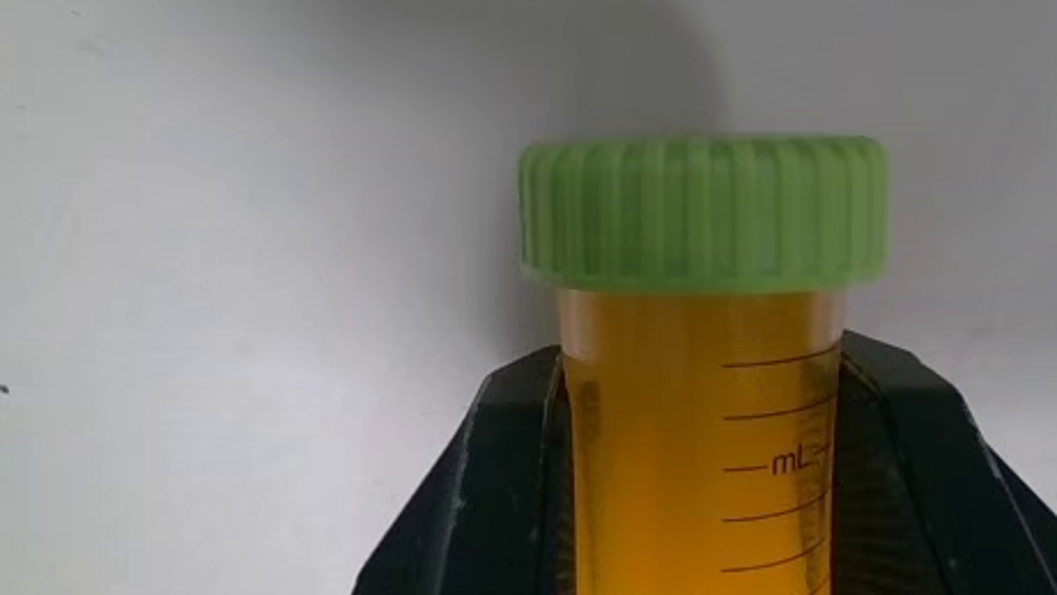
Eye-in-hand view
Input: Select right or left: which way should the green cap @ (x=692, y=212) move to be centred horizontally in this photo?
(1) left
(2) right
Output: 1
Input: Tell me if the yellow tube is up or down from the green cap @ (x=692, y=212) in this photo.
(1) down
(2) up
Output: 1
Input: For horizontal centring in the photo, must the yellow tube travel left or right?
(1) right
(2) left
Output: 2
Input: Can you confirm whether the green cap @ (x=692, y=212) is wider than 3 centimetres?
(1) No
(2) Yes
Output: 1
